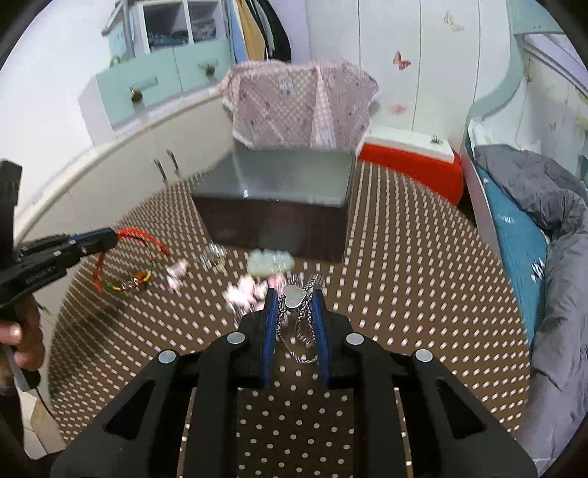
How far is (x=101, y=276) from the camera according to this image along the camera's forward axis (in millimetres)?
214

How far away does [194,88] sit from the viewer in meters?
0.806

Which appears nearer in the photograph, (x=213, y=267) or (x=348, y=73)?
(x=213, y=267)

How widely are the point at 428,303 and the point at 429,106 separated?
151.3 cm

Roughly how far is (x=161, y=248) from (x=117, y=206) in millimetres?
590

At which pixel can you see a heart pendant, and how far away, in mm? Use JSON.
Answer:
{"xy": [294, 296], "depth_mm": 131}

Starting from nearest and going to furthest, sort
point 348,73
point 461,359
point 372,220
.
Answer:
point 461,359, point 372,220, point 348,73

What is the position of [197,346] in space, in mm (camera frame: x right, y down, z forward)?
(-77, 86, 158)

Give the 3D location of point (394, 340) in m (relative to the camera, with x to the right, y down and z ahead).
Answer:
(0.077, 0.076, 0.147)

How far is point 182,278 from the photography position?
0.207m

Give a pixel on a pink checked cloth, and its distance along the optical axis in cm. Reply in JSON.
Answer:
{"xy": [298, 102], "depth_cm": 81.8}

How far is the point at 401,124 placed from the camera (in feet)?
4.192

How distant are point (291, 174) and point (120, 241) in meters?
0.264

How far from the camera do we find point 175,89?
72.2 cm

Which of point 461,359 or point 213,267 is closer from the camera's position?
point 461,359

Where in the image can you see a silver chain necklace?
(298, 323)

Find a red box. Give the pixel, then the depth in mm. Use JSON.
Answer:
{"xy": [412, 166], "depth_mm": 1132}

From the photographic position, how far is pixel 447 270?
0.598 feet

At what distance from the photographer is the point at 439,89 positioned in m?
0.969

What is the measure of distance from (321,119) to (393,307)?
2.681 feet

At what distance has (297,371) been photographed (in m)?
0.141

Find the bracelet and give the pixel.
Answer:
[125,261]

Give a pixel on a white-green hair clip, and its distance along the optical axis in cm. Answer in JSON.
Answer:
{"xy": [271, 261], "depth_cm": 20.4}
